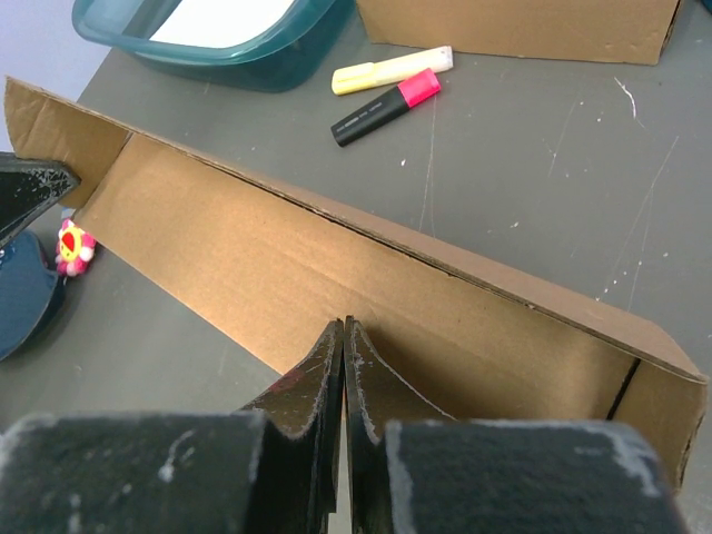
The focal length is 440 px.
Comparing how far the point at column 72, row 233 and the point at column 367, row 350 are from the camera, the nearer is the point at column 367, row 350.
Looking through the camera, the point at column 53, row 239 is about fifty-two centimetres away.
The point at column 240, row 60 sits thirty-nine centimetres from the camera.
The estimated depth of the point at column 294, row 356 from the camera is sixteen centimetres.
